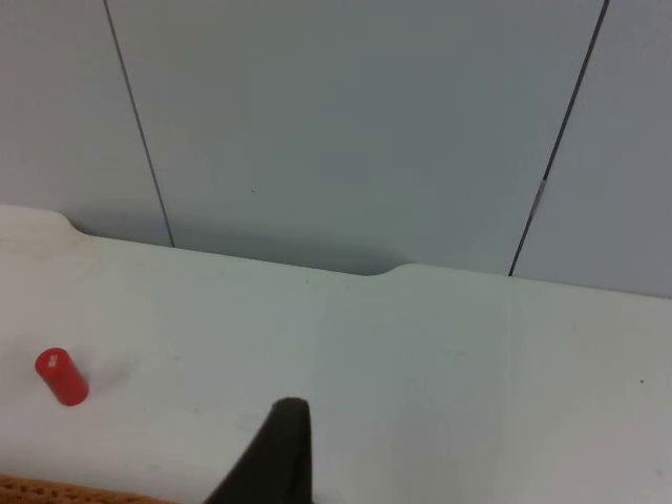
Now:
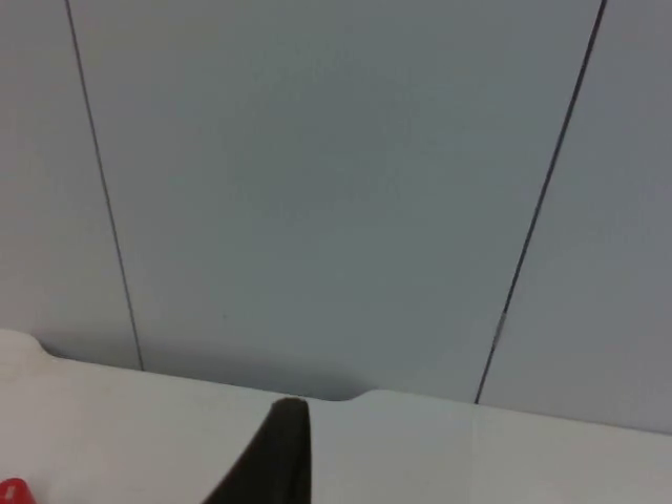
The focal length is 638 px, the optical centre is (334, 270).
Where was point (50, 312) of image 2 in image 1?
[77, 189]
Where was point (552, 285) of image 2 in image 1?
[598, 148]
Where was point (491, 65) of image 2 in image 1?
out of view
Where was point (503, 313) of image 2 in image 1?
[543, 181]
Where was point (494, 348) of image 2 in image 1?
[531, 218]
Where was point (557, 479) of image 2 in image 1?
[590, 348]
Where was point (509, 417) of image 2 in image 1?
[543, 289]
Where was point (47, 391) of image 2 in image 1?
[81, 267]
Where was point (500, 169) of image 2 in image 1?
[548, 16]
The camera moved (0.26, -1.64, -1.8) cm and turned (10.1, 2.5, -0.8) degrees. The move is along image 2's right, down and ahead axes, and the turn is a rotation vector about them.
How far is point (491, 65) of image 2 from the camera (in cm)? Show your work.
Same point in image 1: out of view, so can't triangulate
Depth ≈ 48.7 cm
